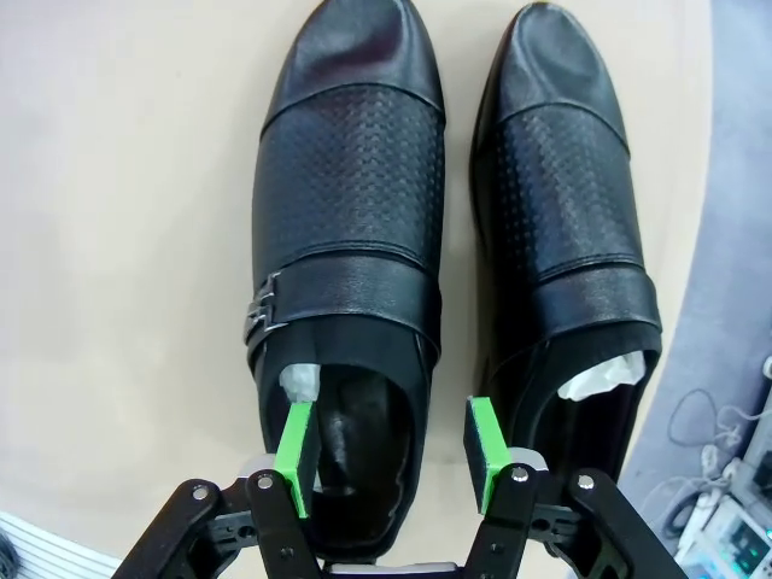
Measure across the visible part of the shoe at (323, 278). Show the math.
Physical span ≈ 7.3 cm
Opposite edges: (254, 277), (437, 282)
Span in the image = √((437 − 254)² + (282 − 277)²) = 183 px
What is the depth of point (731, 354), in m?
1.280
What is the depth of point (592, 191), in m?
0.173
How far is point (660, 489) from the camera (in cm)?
140.4
